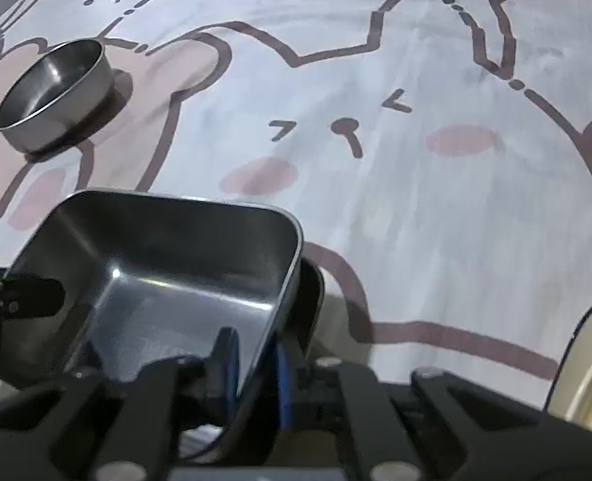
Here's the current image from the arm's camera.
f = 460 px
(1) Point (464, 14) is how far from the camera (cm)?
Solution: 37 centimeters.
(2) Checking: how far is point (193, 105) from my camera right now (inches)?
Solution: 14 inches.
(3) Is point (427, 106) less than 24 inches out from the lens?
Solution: Yes.
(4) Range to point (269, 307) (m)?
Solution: 0.20 meters.
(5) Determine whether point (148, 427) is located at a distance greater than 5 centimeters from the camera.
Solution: Yes.
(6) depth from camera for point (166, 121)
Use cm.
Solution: 34 centimeters.
